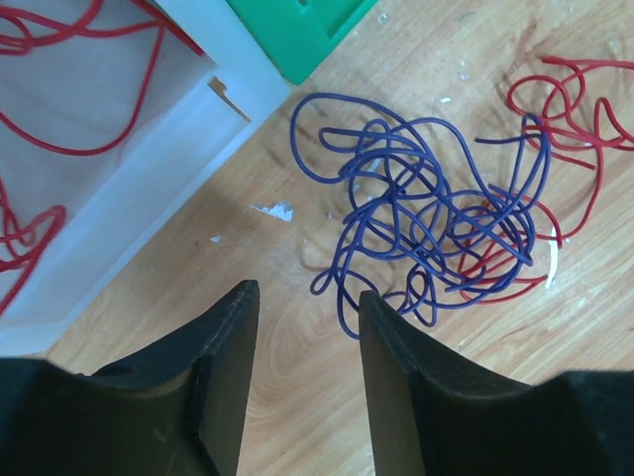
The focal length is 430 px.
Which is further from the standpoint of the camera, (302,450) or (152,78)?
(302,450)

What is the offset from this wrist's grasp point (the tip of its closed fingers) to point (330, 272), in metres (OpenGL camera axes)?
(0.009, 0.005, -0.040)

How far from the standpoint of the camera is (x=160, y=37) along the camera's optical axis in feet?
0.454

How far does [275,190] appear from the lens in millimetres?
171

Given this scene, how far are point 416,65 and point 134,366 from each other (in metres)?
0.143

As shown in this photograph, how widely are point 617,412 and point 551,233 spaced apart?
0.639 ft

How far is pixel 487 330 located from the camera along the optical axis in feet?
0.724

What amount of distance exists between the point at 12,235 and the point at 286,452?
166mm

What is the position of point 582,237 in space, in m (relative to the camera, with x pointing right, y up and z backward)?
(0.130, 0.000, -0.210)

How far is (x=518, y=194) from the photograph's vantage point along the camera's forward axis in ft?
0.614

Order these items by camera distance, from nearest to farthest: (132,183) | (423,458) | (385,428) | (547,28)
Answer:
(423,458) → (385,428) → (132,183) → (547,28)

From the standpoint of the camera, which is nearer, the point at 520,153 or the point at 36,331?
the point at 36,331

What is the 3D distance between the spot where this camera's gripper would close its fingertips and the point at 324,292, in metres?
0.045

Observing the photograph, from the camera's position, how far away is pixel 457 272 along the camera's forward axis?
0.201 metres

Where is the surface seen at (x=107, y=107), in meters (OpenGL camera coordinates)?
(-0.071, 0.044, -0.143)

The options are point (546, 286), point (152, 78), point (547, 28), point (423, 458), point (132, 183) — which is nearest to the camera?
point (423, 458)

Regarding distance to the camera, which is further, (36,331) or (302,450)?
(302,450)

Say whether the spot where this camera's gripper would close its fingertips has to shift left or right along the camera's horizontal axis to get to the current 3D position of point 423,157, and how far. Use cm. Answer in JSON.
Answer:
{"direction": "right", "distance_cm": 4.6}

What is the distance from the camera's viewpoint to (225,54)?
98 mm

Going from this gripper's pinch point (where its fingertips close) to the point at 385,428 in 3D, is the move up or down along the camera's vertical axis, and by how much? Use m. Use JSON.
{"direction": "down", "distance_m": 0.021}

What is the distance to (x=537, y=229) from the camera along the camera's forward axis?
0.203 m

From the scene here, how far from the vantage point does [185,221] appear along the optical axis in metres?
0.168

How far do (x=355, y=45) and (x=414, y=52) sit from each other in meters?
0.023

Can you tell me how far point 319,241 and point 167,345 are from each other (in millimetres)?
101

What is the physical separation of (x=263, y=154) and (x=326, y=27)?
0.191 feet

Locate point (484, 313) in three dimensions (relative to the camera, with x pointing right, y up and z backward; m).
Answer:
(0.085, -0.038, -0.216)

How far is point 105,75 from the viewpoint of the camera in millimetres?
139
